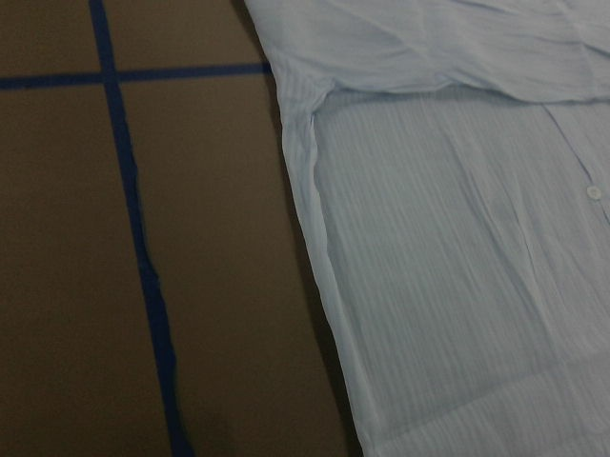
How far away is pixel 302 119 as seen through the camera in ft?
0.983

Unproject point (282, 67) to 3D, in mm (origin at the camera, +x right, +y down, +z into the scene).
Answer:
(-16, -118, 317)

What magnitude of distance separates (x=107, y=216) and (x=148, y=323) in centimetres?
6.6

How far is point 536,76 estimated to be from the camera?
1.287 ft

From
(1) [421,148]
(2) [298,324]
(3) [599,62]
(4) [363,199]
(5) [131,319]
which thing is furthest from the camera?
(3) [599,62]

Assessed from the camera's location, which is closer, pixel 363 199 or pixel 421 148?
pixel 363 199

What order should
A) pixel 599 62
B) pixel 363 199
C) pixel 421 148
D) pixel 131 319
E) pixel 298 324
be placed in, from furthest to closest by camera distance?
pixel 599 62 → pixel 421 148 → pixel 363 199 → pixel 298 324 → pixel 131 319

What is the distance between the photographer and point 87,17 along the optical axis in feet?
0.983

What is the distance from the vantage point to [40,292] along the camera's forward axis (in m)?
0.226

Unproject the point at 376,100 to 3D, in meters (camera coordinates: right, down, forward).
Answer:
(0.052, -0.097, 0.328)

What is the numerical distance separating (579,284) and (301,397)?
0.732ft

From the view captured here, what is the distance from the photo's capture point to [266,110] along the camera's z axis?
0.306 metres

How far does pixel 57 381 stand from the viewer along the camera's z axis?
213mm

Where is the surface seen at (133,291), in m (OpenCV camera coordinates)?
(-0.092, 0.033, 0.238)

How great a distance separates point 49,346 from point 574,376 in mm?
312

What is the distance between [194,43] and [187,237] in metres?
0.149

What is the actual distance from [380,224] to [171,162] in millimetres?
139

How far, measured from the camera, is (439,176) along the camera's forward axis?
316 millimetres

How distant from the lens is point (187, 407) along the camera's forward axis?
8.78 inches

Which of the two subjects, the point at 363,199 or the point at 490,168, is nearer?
the point at 363,199

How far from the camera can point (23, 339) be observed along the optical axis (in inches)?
8.51

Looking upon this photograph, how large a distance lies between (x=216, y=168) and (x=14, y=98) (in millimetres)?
125

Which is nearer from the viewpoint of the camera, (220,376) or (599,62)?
(220,376)
